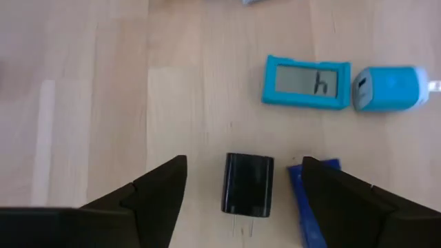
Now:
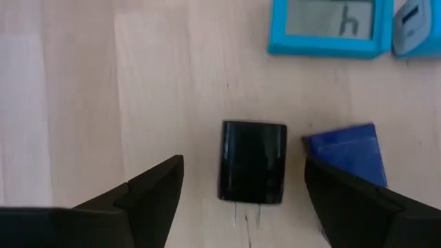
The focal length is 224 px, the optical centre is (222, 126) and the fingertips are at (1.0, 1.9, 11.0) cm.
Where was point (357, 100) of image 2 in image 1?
[329, 141]
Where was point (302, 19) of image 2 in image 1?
[287, 80]
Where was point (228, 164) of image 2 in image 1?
[230, 186]
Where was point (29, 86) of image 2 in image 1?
[77, 120]
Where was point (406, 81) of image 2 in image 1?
[365, 128]
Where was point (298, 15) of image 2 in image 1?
[284, 77]
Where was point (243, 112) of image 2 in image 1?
[243, 147]
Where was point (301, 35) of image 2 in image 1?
[287, 91]
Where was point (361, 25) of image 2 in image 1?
[329, 87]
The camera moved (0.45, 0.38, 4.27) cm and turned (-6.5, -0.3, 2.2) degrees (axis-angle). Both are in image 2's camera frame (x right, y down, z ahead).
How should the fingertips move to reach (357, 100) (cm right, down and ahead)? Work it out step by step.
Same point in image 1: (329, 141)
Lens distortion: small
With the camera's turn undone = (329, 141) rotated by (6.5, 0.3, -2.2) degrees = (330, 111)
Disparity in x = 330 - 357 = -27 px
Pixels from centre = 330 - 222 = 108 px
Depth = (focal length × move right - pixels from centre × move ahead) / disparity = (224 × 0.45 - 108 × 4.27) / (-27) = (100.8 - 461.16) / (-27) = -360.36 / (-27) = 13.3 cm
Right of the camera = (x - centre x) × depth / focal length = (357 - 222) × 13.3 / 224 = 8.0 cm
Down from the camera = (y - centre y) × depth / focal length = (100 - 126) × 13.3 / 224 = -1.5 cm
Offset = (right, down, depth) - fingertips = (8.0, -1.5, 13.3) - (1.0, 1.9, 11.0) = (7.0, -3.4, 2.3) cm
If I closed now, would that point be between the fingertips? no
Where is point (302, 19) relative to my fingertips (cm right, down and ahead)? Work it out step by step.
Same point in image 1: (287, 80)
Lens distortion: small
With the camera's turn undone = (287, 80) rotated by (6.5, 0.3, -2.2) degrees = (288, 50)
Disparity in y = 50 - 19 = 31 px
Pixels from centre = 50 - 126 = -76 px
Depth = (focal length × move down - pixels from centre × move ahead) / disparity = (224 × 0.38 - (-76) × 4.27) / 31 = (85.12 - (-324.52)) / 31 = 409.64 / 31 = 13.2 cm
Right of the camera = (x - centre x) × depth / focal length = (302 - 222) × 13.2 / 224 = 4.7 cm
Down from the camera = (y - centre y) × depth / focal length = (19 - 126) × 13.2 / 224 = -6.3 cm
Offset = (right, down, depth) - fingertips = (4.7, -6.3, 13.2) - (1.0, 1.9, 11.0) = (3.7, -8.2, 2.2) cm
If I closed now, would that point be between the fingertips? no
